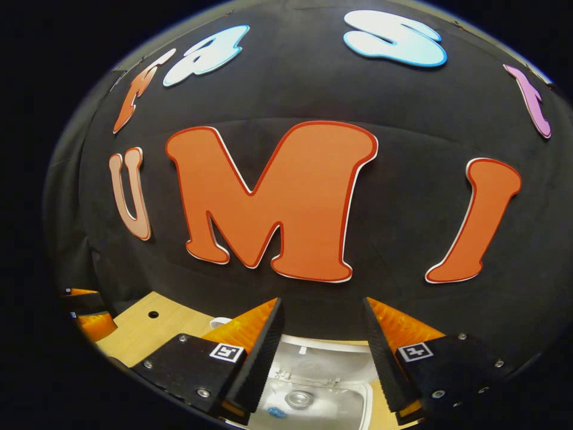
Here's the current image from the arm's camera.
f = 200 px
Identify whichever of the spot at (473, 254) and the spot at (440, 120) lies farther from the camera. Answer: The spot at (473, 254)
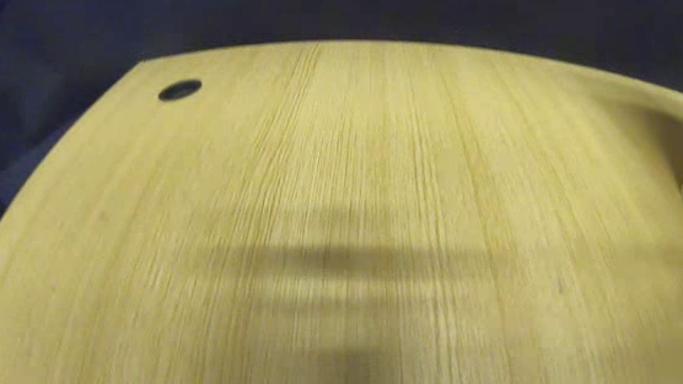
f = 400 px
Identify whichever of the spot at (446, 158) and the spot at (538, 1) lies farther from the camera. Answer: The spot at (538, 1)
